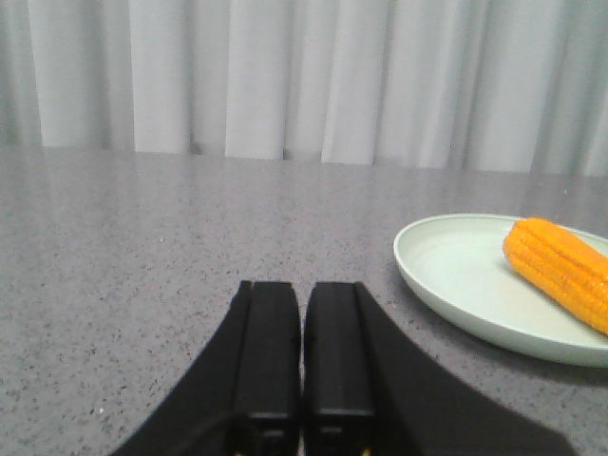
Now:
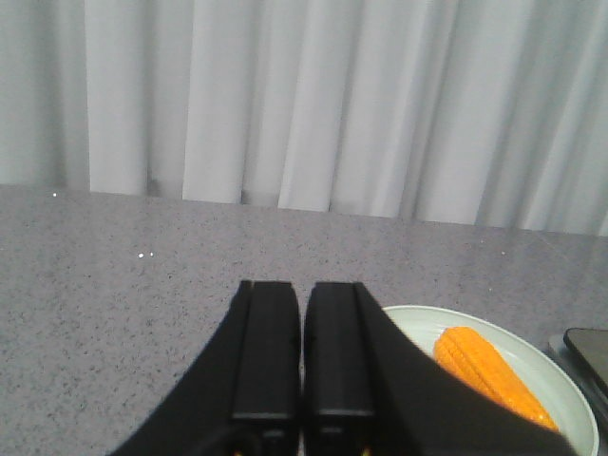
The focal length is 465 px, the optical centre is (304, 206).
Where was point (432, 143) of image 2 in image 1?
[479, 90]
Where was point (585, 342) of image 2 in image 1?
out of view
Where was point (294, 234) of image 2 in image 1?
[338, 181]
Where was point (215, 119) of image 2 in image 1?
[254, 73]
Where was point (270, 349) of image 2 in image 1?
on the gripper
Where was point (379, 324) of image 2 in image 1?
on the gripper
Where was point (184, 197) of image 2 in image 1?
[226, 153]
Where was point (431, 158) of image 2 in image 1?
[479, 105]
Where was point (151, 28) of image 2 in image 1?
out of view
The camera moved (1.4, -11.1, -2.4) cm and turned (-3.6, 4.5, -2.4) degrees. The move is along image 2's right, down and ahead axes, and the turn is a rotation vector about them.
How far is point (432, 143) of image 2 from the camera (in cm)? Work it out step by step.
Same point in image 1: (479, 90)
Lens distortion: small
Corrected for the turn = (479, 90) rotated by (3.6, -4.5, 2.4) degrees = (446, 69)
Disparity in y = 69 - 143 = -74 px
Pixels from centre = 69 - 206 = -137 px
Depth = (focal length × move down - pixels from centre × move ahead) / disparity = (465 × (-11.1) - (-137) × (-2.4)) / (-74) = (-5161.5 - 328.8) / (-74) = -5490.3 / (-74) = 74.2 cm
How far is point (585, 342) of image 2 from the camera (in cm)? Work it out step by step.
Same point in image 1: out of view, so can't triangulate
Depth by eye ≈ 42.4 cm
